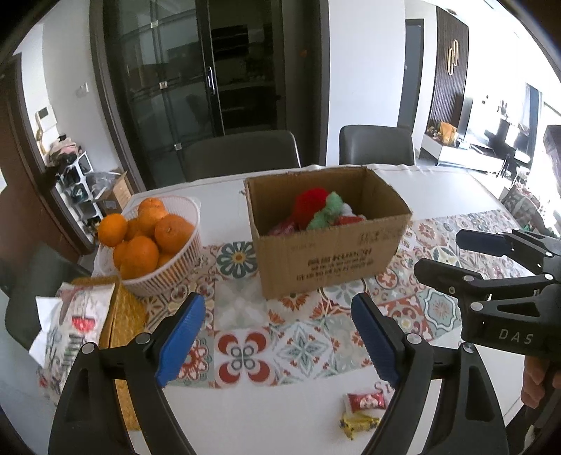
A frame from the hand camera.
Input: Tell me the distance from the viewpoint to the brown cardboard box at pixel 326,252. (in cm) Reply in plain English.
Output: In camera coordinates, the brown cardboard box at pixel 326,252 has a depth of 28.9 centimeters.
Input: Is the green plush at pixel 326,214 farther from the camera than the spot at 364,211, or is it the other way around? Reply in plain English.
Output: From the camera's viewpoint, the farther of the green plush at pixel 326,214 and the spot at 364,211 is the spot at 364,211.
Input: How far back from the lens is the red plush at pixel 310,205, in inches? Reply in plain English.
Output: The red plush at pixel 310,205 sits 13.2 inches from the camera.
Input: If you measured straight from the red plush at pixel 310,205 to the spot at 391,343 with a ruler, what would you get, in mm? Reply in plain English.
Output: A string stretched from the red plush at pixel 310,205 to the spot at 391,343 would measure 281 millimeters.
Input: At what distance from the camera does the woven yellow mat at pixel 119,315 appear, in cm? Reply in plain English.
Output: The distance from the camera to the woven yellow mat at pixel 119,315 is 25.7 centimeters.
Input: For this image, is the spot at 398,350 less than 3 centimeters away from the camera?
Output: No
